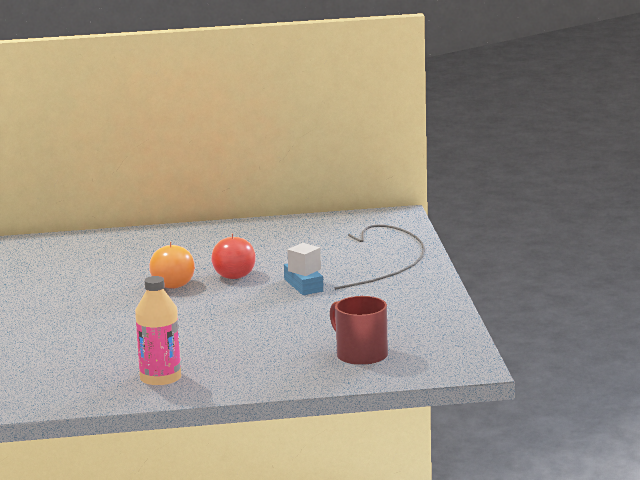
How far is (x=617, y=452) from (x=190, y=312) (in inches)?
48.00

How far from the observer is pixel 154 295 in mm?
3132

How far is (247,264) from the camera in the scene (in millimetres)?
3542

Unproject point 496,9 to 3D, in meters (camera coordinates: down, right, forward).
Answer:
(-0.815, 0.624, 7.257)

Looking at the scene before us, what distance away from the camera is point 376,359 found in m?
3.217

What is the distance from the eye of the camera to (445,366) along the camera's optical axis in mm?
3196

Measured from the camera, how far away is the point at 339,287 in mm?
3510

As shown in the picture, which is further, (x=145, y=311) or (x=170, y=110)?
(x=170, y=110)

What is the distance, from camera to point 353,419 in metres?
4.037

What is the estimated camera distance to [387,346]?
10.623 ft

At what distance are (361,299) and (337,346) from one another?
0.283ft

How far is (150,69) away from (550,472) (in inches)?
47.03

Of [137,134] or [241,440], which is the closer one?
[137,134]

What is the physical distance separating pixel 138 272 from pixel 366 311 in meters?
0.530

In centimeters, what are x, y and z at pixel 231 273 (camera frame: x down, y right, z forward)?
(5.8, -15.3, 354.1)

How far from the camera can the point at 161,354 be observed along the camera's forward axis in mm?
3149

